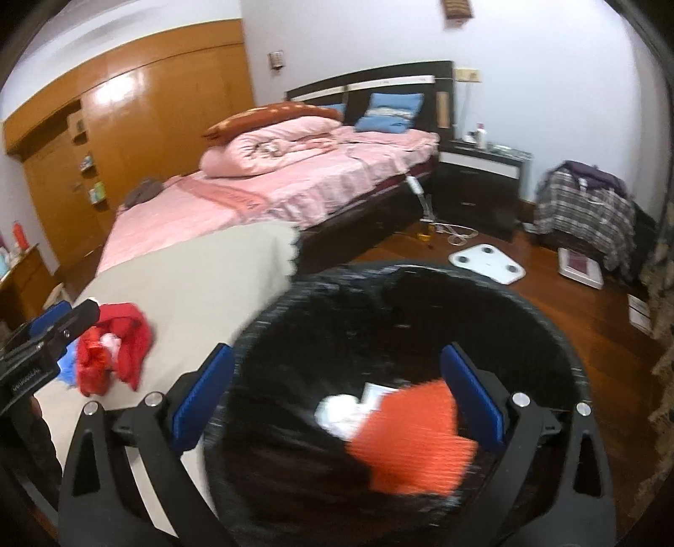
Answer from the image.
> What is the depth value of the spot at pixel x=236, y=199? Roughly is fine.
0.89 m
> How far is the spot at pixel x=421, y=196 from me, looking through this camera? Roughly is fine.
1.30 m
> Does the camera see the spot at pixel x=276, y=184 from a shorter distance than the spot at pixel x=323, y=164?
Yes
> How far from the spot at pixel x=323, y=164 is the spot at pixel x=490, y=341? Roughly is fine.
1.07 m
